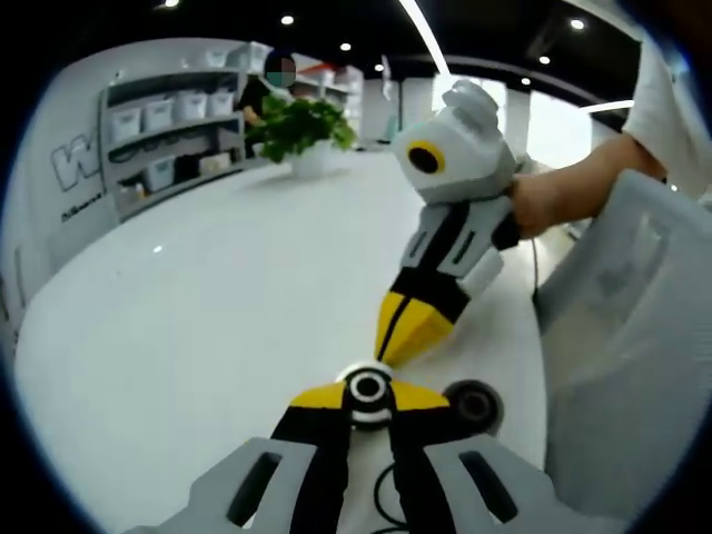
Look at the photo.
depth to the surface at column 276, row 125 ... 22.7in.
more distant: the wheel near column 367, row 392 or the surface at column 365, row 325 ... The surface at column 365, row 325.
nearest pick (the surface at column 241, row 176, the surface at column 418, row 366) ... The surface at column 418, row 366.
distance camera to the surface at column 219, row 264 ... 10.7in.
